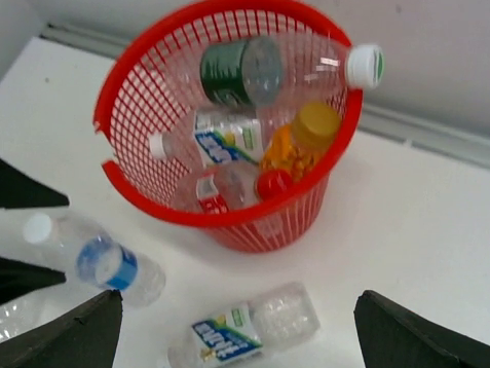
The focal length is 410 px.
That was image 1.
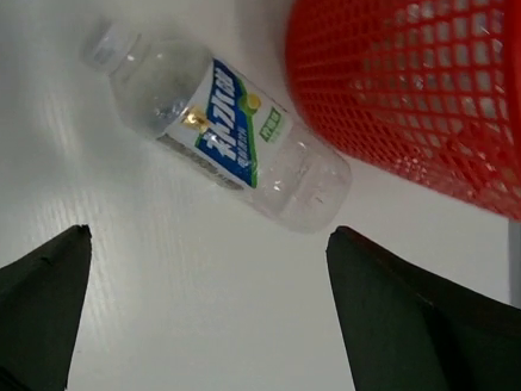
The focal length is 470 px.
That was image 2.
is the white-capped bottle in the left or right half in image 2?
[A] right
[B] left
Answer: B
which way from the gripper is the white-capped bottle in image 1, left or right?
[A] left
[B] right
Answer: A
